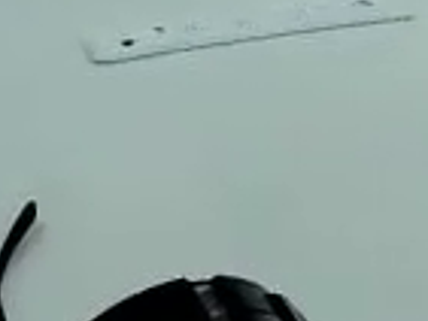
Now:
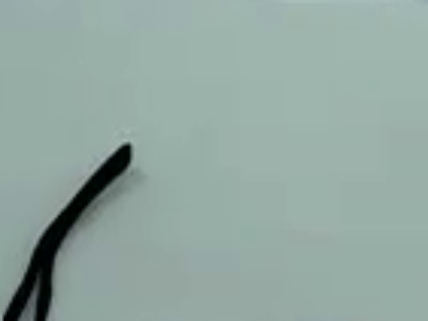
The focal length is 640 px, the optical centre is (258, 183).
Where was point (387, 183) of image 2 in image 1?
[231, 192]
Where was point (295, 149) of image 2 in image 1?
[158, 181]
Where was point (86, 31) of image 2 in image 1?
out of view
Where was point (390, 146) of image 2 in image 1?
[228, 165]
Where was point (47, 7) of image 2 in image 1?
out of view
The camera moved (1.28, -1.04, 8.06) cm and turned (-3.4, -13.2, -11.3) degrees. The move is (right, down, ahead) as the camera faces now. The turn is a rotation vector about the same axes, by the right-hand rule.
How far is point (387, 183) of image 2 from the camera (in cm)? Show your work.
Match in image 1: (231, 192)
Lens distortion: small
Without the rotation = (231, 192) rotated by (3.4, 13.2, 11.3) degrees = (382, 163)
Parallax in y = 163 - 183 = -20 px
Pixels from centre = 163 - 183 = -20 px
Depth = (focal length · move down - pixels from centre · move ahead) / parallax = (640 · (-1.04) - (-20) · 8.06) / (-20) = (-665.6 - (-161.2)) / (-20) = -504.4 / (-20) = 25.2 cm
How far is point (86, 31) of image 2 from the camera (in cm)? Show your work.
Match in image 1: out of view, so can't triangulate
Estimated depth ≈ 33.5 cm
